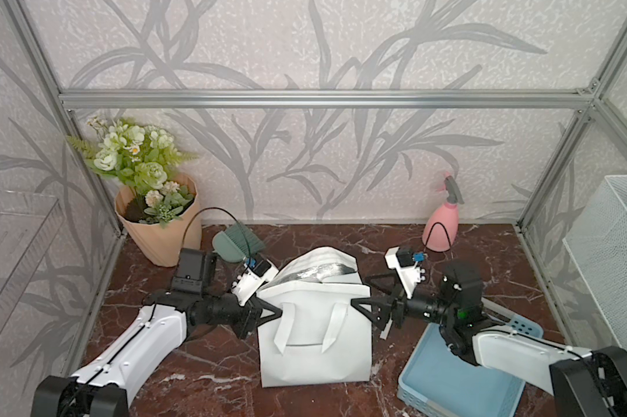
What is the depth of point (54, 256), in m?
0.988
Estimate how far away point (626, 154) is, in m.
0.865
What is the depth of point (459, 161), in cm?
112.9
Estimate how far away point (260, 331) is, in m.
0.834
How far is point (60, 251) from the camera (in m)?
1.005
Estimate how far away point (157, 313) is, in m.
0.608
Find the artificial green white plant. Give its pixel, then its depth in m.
(157, 197), 1.012 m
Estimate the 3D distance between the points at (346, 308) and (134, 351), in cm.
41.5
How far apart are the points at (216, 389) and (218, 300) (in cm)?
27.1
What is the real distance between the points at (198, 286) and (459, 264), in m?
0.769
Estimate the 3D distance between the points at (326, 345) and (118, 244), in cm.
73.3
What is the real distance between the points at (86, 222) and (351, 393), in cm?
80.3
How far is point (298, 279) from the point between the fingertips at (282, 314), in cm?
7.5
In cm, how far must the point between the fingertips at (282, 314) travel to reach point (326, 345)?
10.6
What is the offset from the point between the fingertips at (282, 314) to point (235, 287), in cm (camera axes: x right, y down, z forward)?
-8.0, -5.7, -7.4
